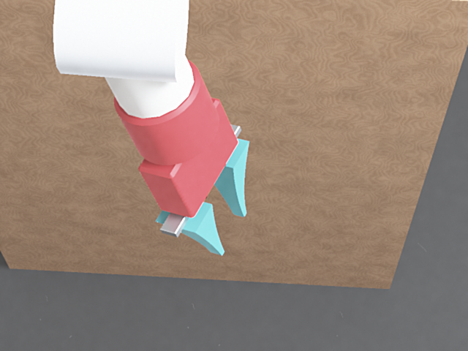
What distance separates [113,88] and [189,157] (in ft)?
0.275

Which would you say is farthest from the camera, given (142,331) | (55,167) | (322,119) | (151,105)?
(142,331)

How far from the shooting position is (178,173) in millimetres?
1000

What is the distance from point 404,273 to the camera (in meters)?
2.112

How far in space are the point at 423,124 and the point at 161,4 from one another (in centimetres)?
70.0

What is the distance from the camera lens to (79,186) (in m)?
1.774

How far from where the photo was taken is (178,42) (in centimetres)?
91.1

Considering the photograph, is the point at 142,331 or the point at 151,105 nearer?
the point at 151,105

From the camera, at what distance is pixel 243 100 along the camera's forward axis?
150.1cm

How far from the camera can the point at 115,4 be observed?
0.889 metres

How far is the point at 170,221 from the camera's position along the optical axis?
104.3 centimetres

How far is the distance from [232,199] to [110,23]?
0.885ft

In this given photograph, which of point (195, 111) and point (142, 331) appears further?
point (142, 331)

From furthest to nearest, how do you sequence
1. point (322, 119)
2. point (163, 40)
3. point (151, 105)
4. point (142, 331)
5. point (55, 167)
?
1. point (142, 331)
2. point (55, 167)
3. point (322, 119)
4. point (151, 105)
5. point (163, 40)

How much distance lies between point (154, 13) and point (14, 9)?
48.6 cm

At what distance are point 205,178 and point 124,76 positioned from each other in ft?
0.483

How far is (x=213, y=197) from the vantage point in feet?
5.852

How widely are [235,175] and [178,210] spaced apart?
0.069m

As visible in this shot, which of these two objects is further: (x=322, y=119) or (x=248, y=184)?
(x=248, y=184)

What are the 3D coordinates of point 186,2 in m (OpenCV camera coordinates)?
(-0.034, -0.125, 0.944)

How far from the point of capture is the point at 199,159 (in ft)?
3.355

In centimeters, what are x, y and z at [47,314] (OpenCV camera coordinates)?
(-29.9, 22.3, 209.1)

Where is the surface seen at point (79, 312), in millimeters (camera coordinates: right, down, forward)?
(-248, 220, 2092)
